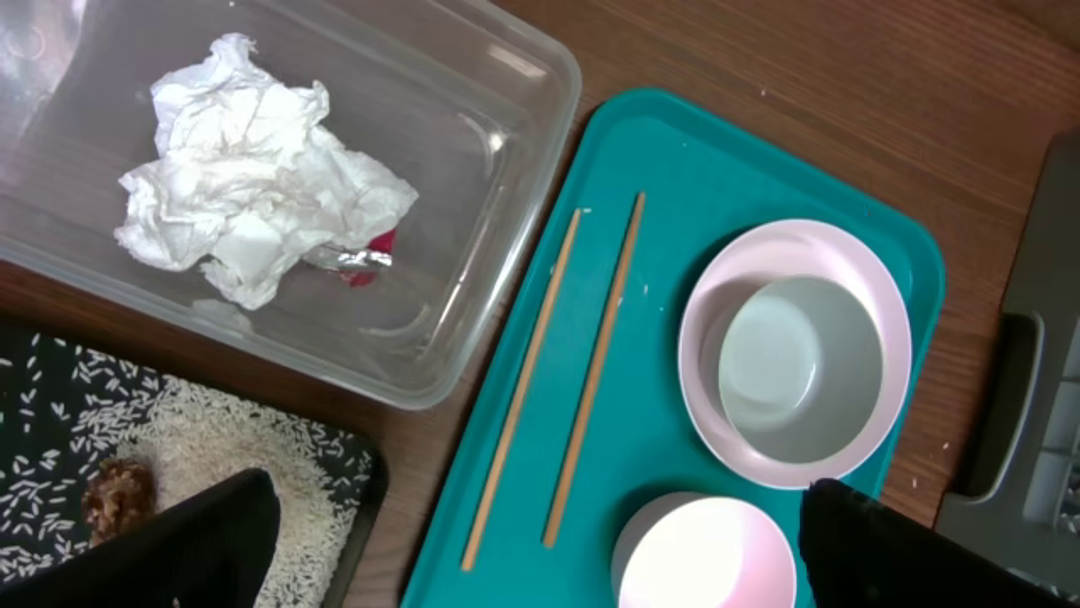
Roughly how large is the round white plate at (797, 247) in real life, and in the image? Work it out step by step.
True size ≈ 18.7 cm
Opposite edges: (794, 220), (794, 488)
Size in pixels = 488 - 220 = 268 px
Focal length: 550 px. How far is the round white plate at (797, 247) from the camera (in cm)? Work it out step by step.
Depth = focal length · true size / size in pixels = 550 · 18.7 / 268 = 38.4 cm
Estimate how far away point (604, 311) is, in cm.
36.5
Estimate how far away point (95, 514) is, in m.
0.280
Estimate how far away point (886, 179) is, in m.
0.420
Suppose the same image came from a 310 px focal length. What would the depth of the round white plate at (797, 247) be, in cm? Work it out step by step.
Depth = focal length · true size / size in pixels = 310 · 18.7 / 268 = 21.6 cm
